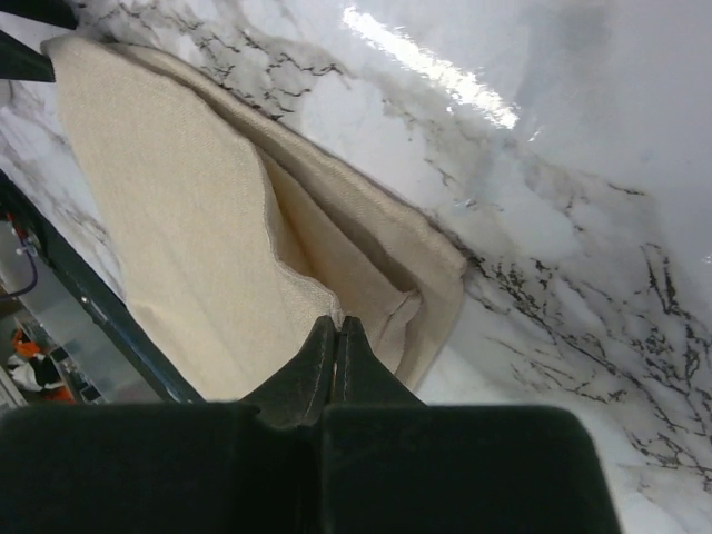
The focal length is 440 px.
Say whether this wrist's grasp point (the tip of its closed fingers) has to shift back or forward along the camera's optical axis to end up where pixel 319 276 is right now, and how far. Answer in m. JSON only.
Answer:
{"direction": "forward", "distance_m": 0.038}

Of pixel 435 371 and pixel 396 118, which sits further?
pixel 435 371

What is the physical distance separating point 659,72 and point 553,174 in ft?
0.10

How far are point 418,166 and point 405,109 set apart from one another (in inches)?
0.71

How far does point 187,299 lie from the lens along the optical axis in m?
0.31

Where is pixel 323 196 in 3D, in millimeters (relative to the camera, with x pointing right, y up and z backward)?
(-14, 29, -173)

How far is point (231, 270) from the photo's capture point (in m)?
0.25

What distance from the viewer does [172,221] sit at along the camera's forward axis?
10.18 inches

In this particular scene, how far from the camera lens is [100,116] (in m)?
0.23

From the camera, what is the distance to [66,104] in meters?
0.23

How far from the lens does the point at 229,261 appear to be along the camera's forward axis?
246 millimetres

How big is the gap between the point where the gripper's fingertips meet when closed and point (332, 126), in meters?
0.07

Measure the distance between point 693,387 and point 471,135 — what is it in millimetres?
94

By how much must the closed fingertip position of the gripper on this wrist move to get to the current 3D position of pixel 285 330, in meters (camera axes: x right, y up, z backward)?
(-0.036, -0.015, -0.099)

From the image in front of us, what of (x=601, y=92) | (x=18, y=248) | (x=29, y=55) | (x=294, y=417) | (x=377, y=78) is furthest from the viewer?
(x=18, y=248)

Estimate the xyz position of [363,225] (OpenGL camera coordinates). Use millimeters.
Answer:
(2, 17, -166)

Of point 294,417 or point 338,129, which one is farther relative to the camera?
point 338,129

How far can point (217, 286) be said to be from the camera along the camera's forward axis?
26.8 cm

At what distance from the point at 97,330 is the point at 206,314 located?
40.1cm

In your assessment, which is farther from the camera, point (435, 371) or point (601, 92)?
point (435, 371)

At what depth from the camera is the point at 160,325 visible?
364 millimetres

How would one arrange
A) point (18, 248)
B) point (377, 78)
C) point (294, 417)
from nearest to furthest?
point (294, 417), point (377, 78), point (18, 248)

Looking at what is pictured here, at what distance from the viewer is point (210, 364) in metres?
0.33

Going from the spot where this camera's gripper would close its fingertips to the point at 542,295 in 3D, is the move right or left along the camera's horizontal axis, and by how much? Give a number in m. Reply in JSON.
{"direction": "right", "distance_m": 0.063}

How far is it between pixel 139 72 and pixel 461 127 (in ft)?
0.52

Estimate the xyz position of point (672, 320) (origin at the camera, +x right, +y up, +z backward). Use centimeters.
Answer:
(8.3, -1.4, -11.5)

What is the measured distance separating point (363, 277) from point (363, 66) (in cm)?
7.6
